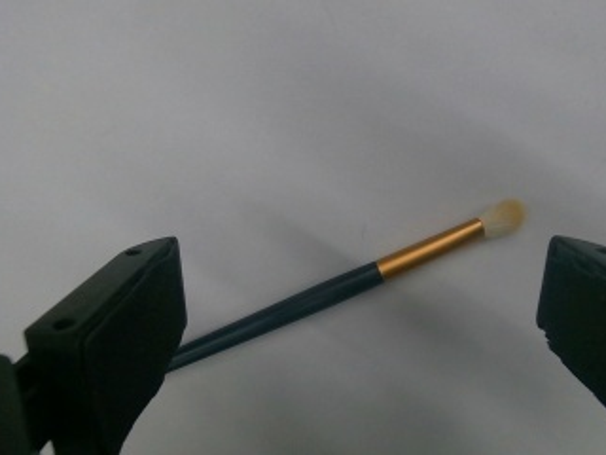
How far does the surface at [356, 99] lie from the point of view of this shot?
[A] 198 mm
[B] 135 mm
[B] 135 mm
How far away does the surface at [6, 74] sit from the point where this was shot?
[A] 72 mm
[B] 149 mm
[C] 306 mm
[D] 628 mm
[B] 149 mm
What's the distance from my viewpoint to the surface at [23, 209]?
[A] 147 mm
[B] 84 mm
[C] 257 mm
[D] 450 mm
[A] 147 mm
